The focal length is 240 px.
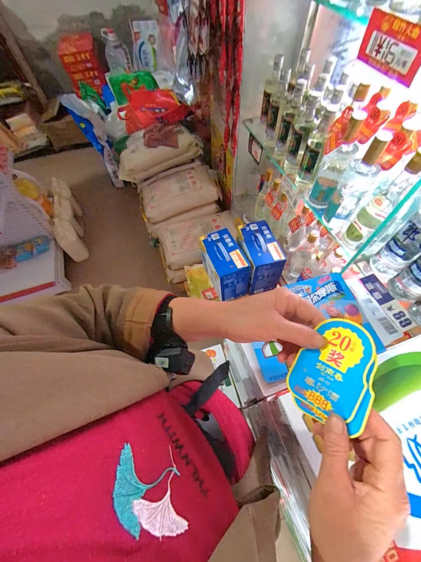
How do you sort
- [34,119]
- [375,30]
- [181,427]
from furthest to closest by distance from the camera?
1. [34,119]
2. [375,30]
3. [181,427]

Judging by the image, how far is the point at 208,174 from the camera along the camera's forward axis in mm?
1354

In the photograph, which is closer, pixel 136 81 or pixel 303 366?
pixel 303 366

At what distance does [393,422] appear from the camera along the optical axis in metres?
0.33

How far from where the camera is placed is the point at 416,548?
0.873 ft

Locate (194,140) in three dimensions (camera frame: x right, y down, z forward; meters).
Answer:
(-0.092, -0.803, 1.341)

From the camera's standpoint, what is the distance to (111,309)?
0.32 meters

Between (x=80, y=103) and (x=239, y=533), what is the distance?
6.216 ft

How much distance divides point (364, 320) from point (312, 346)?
46.1cm

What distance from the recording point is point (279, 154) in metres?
0.82

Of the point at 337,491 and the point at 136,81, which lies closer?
the point at 337,491

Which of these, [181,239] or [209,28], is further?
[181,239]

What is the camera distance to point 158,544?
161 millimetres

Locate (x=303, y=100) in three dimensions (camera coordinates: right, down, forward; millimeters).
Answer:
(282, -550, 716)

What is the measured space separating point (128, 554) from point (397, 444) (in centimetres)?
22.2

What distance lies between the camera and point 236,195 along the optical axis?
4.225ft

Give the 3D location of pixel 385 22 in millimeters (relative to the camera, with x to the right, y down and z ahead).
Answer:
(293, -434, 395)

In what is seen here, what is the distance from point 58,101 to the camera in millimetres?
1512

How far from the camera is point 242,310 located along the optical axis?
0.27 metres

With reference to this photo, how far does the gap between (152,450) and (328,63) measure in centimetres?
106.0

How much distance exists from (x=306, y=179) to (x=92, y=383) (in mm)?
783

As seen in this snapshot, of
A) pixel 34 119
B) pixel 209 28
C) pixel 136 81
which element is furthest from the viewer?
pixel 34 119

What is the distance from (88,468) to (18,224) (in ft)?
5.04
